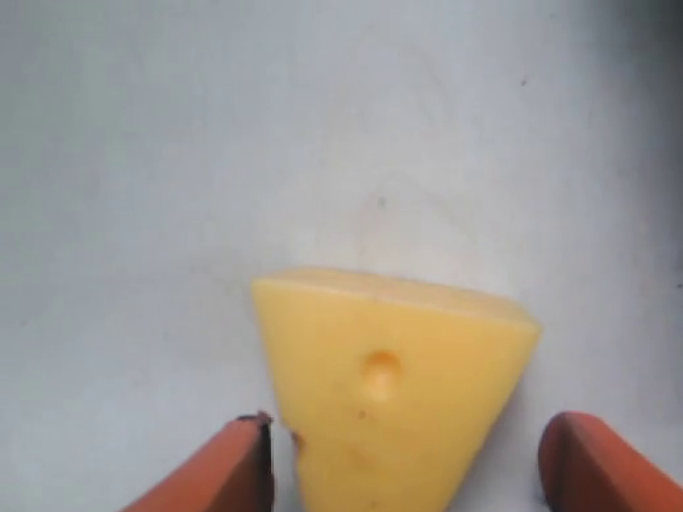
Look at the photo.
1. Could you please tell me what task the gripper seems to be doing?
Reaching to pick something up
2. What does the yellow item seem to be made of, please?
Possibly plastic or foam
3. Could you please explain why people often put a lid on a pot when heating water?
A lid keeps the heat in, so the water boils faster and less energy is wasted.
4. How far is the toy cheese wedge at x=388, y=421 from where the fingertips are? Tell me briefly.
Estimated at 0.013 m.
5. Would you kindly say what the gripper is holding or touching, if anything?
The gripper doesn't appear to be holding anything yet, as its fingers are open on either side of a yellow wedge-shaped object.
